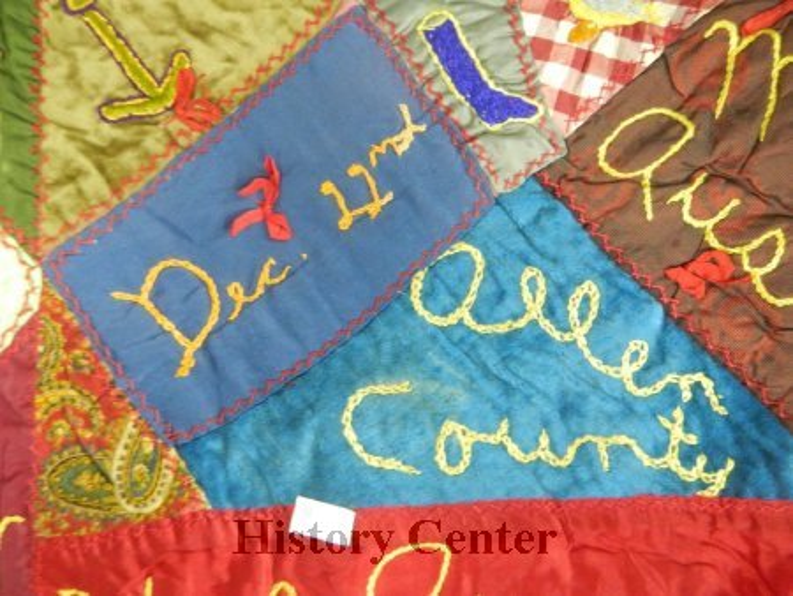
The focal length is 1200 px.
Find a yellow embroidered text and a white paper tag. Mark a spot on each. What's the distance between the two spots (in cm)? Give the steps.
Yellow embroidered text: at (543, 447), depth ≈ 42.5 cm
White paper tag: at (323, 521), depth ≈ 40.3 cm
Gap in the image plane ≈ 8.0 cm
Depth gap = 42.5 − 40.3 = 2.2 cm
Distance = √(gap in the image plane² + depth gap²) = √(8.0² + 2.2²) = 8.3 cm
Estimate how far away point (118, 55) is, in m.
0.409
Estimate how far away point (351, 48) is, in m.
0.437
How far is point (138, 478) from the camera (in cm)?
40.3
